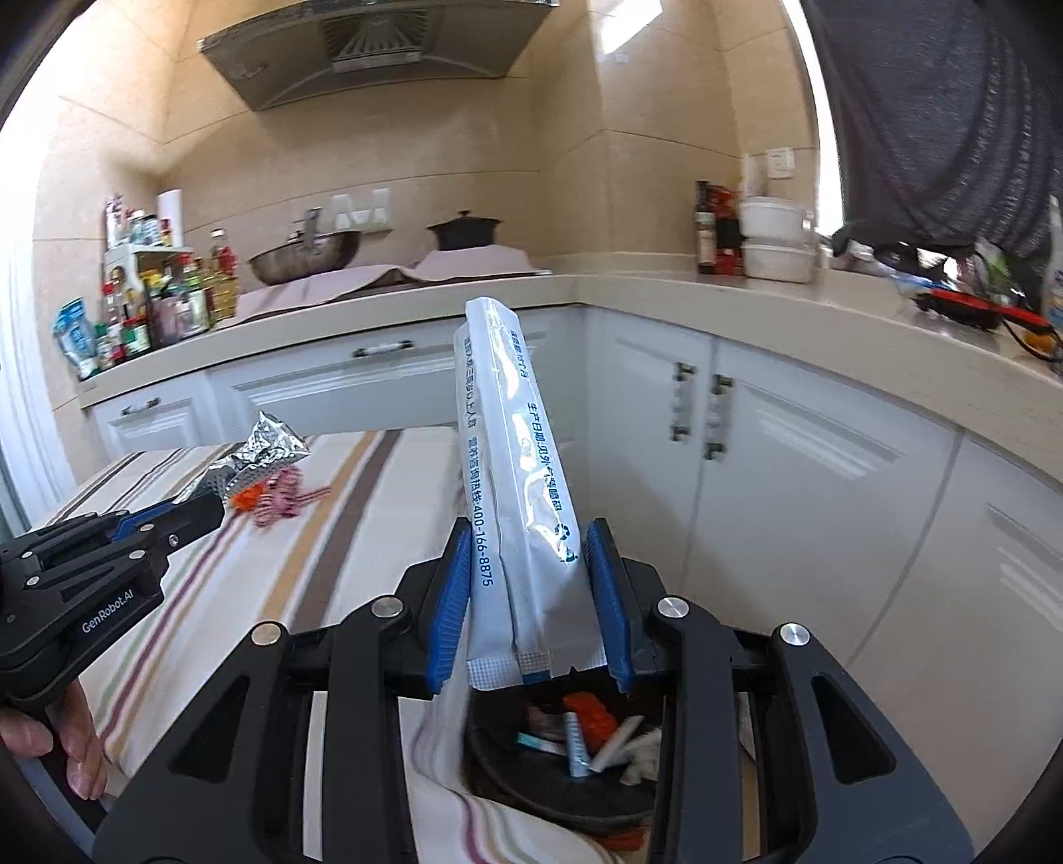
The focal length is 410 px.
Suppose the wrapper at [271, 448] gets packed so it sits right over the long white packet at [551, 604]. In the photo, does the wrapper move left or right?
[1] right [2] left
[1] right
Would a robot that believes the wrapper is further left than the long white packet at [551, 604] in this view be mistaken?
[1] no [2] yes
[1] no
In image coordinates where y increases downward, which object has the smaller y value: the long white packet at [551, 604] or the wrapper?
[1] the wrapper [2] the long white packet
[1] the wrapper
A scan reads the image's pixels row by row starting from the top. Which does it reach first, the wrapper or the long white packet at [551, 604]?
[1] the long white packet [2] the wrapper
[2] the wrapper
